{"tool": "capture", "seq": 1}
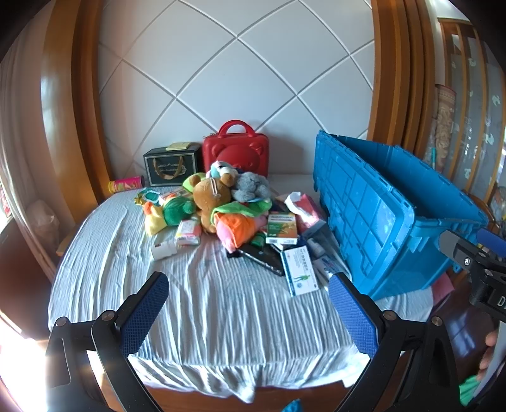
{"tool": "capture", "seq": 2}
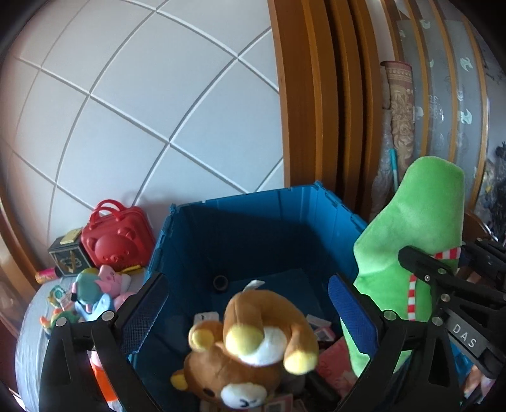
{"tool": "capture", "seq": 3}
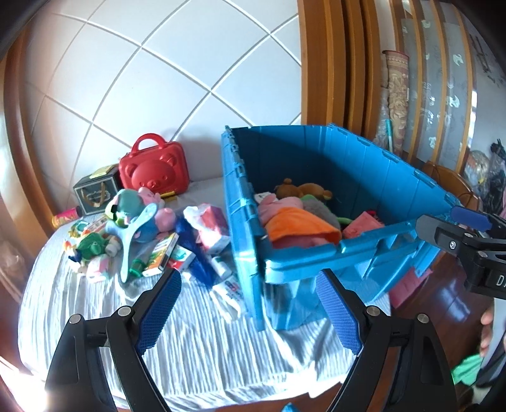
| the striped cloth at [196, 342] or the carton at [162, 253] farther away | carton |
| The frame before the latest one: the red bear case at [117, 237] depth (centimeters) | 59.0 |
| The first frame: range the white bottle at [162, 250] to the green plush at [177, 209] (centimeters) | 14.4 |
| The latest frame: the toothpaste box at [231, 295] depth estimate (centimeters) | 42.8 |
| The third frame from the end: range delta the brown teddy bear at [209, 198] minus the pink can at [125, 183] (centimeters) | -30.1 |
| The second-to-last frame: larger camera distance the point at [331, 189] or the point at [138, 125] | point at [331, 189] |
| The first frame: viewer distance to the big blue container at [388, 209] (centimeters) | 26.9 |
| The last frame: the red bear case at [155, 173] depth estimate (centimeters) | 71.9 |
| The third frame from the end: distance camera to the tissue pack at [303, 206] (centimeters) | 61.4 |
